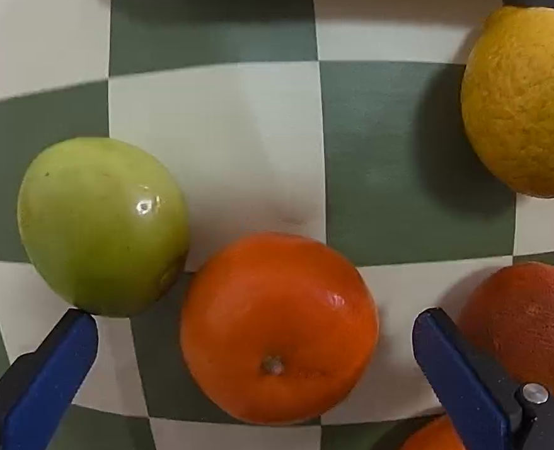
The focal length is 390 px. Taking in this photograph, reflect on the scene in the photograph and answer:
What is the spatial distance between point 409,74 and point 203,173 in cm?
8.6

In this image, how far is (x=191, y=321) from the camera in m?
0.105

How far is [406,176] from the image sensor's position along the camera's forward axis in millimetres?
138

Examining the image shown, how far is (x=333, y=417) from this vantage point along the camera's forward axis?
156mm

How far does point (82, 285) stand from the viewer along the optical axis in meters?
0.101

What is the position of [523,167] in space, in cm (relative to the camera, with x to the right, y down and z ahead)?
(7.0, -1.5, 9.3)

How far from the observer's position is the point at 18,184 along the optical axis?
0.468 ft

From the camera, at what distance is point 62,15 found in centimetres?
13.0

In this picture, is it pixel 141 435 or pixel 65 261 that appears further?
pixel 141 435

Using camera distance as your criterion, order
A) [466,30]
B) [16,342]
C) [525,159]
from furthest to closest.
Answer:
1. [16,342]
2. [466,30]
3. [525,159]

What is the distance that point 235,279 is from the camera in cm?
10.3

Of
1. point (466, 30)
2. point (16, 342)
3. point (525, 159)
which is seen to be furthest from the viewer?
point (16, 342)

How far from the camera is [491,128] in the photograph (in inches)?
3.75

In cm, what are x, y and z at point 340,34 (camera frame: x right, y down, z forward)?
(2.4, -7.0, 12.9)

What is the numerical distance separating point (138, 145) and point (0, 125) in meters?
0.074

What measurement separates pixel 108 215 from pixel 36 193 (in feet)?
0.081

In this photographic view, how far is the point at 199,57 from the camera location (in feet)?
0.434

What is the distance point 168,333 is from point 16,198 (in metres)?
0.091

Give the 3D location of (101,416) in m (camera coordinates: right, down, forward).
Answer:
(-0.085, 0.097, 0.161)

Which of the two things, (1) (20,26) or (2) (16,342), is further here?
(2) (16,342)

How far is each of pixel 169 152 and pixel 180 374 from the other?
94mm

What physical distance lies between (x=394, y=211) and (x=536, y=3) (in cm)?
11.8

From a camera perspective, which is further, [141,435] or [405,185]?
[141,435]
